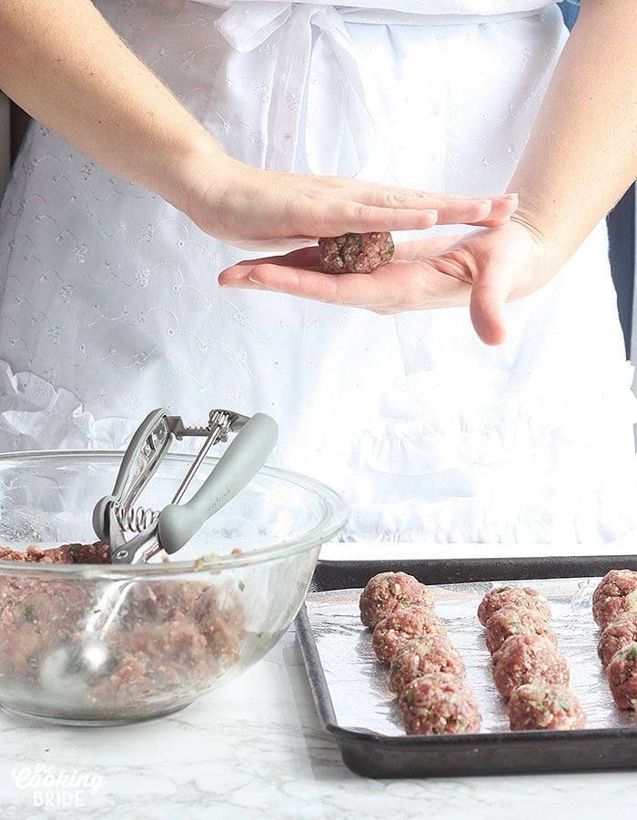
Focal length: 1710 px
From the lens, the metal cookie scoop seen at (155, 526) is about 83.2 cm away.
